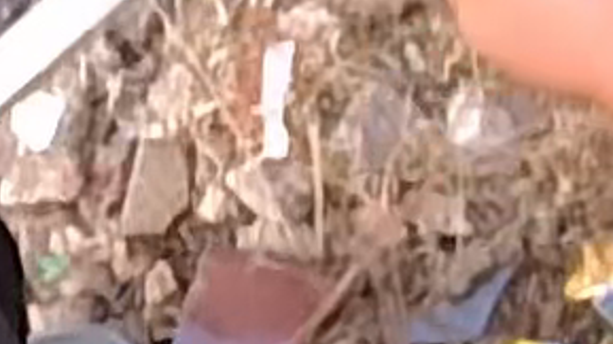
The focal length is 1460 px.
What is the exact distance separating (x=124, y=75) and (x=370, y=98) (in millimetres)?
145

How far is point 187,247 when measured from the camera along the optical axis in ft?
2.761

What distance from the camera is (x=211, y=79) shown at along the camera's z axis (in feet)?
2.764

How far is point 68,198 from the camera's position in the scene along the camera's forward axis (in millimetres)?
841

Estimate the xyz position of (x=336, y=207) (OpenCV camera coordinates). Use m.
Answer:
(0.017, 0.020, 0.833)

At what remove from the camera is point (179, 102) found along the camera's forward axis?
837 millimetres

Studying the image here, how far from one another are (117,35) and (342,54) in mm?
134

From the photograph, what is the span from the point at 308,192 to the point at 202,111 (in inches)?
2.99

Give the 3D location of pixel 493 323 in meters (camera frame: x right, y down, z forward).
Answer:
(0.107, 0.087, 0.839)

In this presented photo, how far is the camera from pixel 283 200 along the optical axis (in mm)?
830

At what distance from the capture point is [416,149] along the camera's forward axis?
82.0 centimetres

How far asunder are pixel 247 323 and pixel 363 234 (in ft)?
0.277

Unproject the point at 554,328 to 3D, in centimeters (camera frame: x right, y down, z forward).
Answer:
(14.1, 8.9, 83.1)

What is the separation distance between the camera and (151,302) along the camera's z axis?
826mm

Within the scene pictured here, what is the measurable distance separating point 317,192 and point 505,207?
0.109 meters

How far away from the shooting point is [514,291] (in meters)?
0.843

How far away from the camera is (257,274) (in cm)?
80.9

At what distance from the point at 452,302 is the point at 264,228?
116 mm
